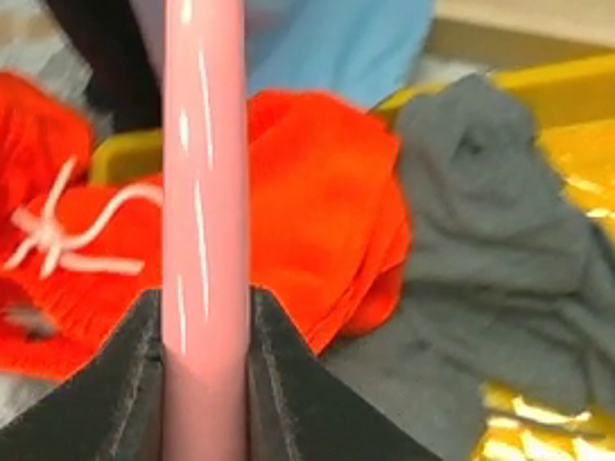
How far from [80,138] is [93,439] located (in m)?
0.52

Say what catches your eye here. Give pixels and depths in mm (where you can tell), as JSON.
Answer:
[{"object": "hanger", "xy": [200, 71]}, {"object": "shorts", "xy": [319, 206], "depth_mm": 481}]

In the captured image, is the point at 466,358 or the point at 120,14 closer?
the point at 120,14

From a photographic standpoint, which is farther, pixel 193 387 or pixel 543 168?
pixel 543 168

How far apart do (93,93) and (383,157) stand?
25.7cm

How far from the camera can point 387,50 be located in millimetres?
563

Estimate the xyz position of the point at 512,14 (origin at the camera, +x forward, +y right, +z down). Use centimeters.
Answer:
(56.9, 12.8, -13.7)

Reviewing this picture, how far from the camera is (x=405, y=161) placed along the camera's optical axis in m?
0.50

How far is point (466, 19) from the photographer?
572mm

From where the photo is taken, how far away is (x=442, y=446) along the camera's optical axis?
1.518 feet

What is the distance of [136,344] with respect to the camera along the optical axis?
0.11m

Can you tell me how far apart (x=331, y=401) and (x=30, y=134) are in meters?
0.48

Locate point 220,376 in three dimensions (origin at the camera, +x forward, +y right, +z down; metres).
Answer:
(0.110, -0.011, 0.018)

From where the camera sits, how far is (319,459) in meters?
0.08

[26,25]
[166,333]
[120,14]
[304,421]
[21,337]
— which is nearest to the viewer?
[304,421]

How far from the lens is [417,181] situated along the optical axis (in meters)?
0.50

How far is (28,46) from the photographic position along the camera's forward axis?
685mm

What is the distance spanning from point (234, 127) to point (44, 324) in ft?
1.62
